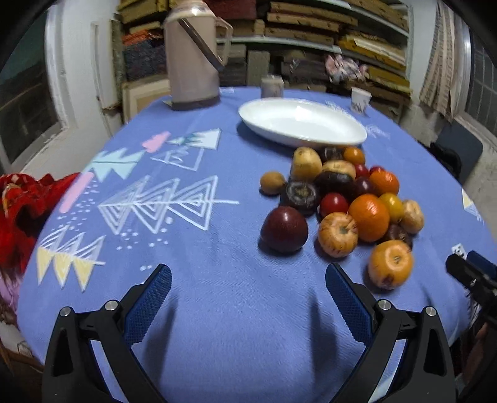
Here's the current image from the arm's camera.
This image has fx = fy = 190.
Is the dark red plum more than 0.02 metres in width? yes
Hey, which is nearer the camera, the blue cloth or the thermos? Reply in plain English. It looks like the blue cloth is nearer.
Work out whether the dark red plum or the empty white dish is the more distant one. Reply in plain English. The empty white dish sits farther back.
